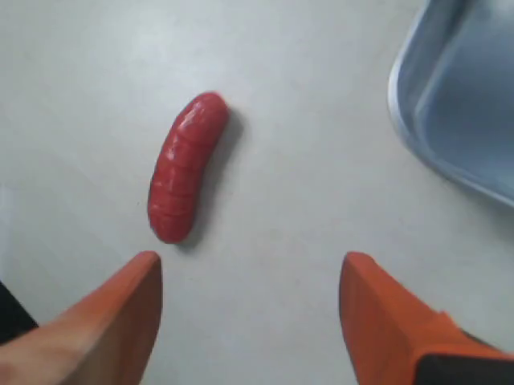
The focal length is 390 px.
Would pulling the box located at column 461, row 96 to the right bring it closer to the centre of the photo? No.
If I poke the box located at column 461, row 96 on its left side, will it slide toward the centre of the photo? No.
